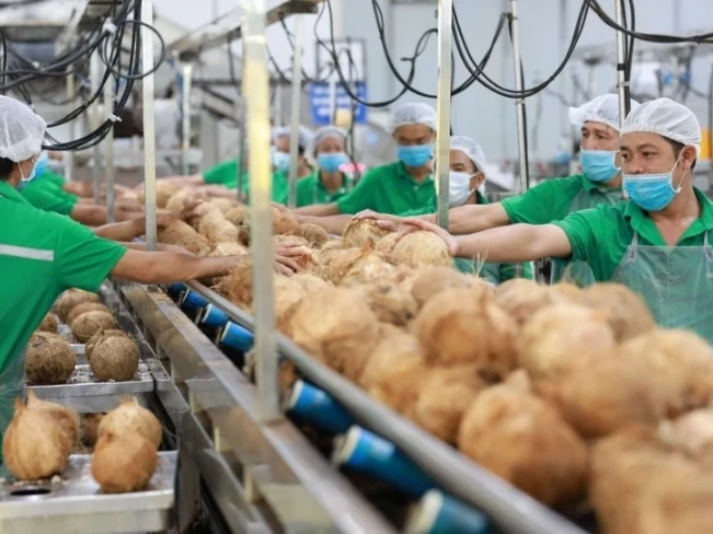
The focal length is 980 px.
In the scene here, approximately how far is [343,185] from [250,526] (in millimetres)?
6136

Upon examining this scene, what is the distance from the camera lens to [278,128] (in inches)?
365

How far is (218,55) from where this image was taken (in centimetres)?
1024

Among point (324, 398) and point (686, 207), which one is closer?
point (324, 398)

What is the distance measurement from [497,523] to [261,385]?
695mm

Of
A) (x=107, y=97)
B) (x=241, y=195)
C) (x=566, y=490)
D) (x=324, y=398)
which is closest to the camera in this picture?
(x=566, y=490)

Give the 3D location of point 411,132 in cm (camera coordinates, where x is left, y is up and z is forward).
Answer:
(-31, 75, 546)

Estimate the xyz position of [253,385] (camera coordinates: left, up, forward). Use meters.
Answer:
(0.22, -0.25, 2.05)

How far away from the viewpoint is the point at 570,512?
1.42 metres

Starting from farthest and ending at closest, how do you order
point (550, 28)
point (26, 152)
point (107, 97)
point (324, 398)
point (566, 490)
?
point (550, 28), point (107, 97), point (26, 152), point (324, 398), point (566, 490)

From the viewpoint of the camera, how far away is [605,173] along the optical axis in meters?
4.27

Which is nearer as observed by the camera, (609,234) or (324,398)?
(324,398)

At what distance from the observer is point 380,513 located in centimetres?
149

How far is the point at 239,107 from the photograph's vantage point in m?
9.89

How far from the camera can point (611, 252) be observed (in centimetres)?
343

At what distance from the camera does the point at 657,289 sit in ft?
11.0

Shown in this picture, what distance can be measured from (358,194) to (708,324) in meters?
2.74

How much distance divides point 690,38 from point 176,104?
6976 mm

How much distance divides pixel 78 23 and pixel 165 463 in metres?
4.09

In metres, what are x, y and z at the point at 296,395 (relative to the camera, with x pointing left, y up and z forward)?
(0.11, -0.23, 1.74)

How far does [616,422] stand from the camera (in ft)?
4.67

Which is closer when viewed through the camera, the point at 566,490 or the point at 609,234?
the point at 566,490

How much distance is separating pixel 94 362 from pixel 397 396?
1.79m
